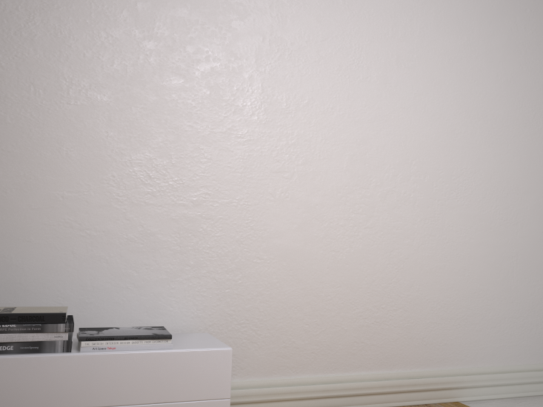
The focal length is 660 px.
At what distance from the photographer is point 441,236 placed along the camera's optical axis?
3.59 m

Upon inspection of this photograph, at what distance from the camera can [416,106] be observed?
3.58 meters

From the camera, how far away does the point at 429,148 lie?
359 centimetres

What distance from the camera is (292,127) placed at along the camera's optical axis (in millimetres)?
3349

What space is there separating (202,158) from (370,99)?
97cm

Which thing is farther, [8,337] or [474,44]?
[474,44]

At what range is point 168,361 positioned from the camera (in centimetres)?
259

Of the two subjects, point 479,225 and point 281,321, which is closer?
point 281,321

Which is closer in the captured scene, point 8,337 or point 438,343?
point 8,337

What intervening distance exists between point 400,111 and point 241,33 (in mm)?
951

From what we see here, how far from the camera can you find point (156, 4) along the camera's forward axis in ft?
10.4

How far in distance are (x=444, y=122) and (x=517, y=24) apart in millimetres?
819

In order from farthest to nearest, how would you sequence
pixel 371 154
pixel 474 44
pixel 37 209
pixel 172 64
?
1. pixel 474 44
2. pixel 371 154
3. pixel 172 64
4. pixel 37 209

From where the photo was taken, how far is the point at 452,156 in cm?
363

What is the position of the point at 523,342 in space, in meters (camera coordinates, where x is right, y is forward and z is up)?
(1.47, 3.72, -0.81)

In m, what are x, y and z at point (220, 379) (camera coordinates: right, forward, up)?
(-0.20, 2.65, -0.70)

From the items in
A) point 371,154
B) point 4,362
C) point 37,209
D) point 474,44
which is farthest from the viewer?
point 474,44

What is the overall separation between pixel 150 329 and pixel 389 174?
151cm

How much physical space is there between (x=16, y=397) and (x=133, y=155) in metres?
1.16

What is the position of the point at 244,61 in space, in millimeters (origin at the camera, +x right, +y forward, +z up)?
(-135, 3287, 709)

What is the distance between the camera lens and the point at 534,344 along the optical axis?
3.75 metres

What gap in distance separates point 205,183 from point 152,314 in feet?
2.16

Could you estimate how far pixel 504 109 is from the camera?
12.3 feet
